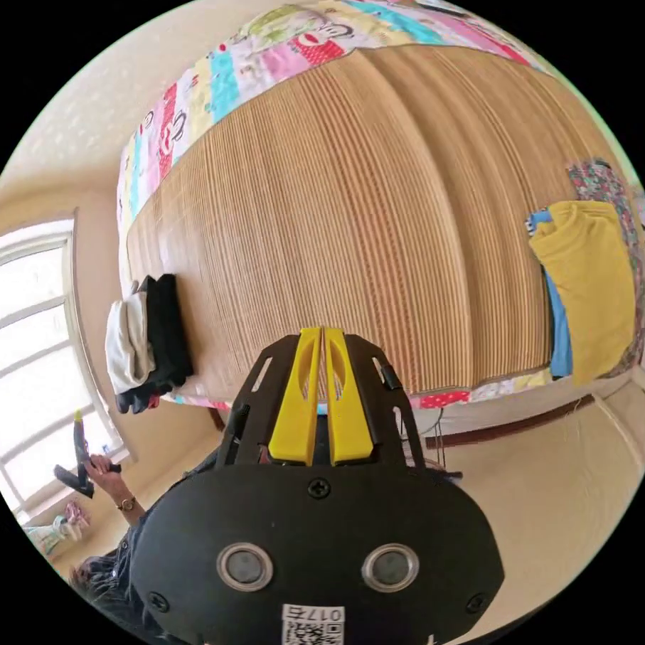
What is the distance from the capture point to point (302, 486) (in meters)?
0.042

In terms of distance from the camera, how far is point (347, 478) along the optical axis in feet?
0.144

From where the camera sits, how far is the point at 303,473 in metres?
0.046

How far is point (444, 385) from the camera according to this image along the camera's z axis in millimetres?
286

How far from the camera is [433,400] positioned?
0.975 ft

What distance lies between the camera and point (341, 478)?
0.145 feet

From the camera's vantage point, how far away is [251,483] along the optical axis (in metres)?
0.042

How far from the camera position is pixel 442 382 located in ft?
0.938

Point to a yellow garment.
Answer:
[592,285]
